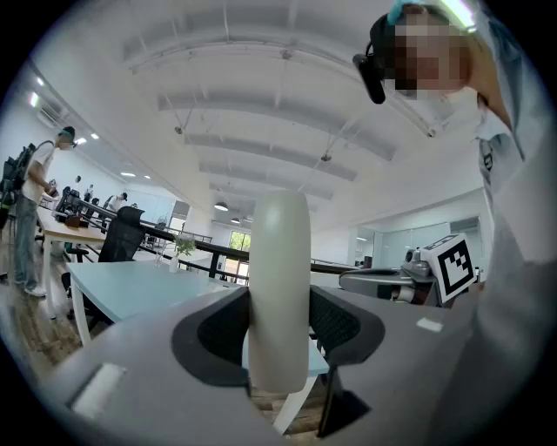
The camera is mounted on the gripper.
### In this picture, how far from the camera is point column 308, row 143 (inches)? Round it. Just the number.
119

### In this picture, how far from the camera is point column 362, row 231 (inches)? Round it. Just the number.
173

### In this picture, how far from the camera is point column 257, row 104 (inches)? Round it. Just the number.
84

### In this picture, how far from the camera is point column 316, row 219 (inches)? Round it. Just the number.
238

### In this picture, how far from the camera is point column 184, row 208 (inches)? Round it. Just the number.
194

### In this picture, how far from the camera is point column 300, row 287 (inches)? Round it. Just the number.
4

